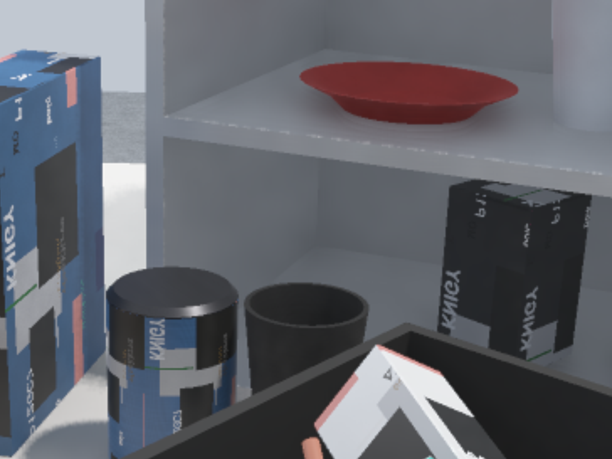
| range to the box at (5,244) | 688 millimetres. |
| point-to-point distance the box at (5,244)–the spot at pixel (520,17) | 470 millimetres. |
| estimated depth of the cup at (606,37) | 758 millimetres. |
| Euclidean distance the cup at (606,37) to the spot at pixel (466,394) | 272 millimetres. |
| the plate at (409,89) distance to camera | 857 millimetres. |
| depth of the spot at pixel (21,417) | 731 millimetres. |
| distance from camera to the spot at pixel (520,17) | 968 millimetres. |
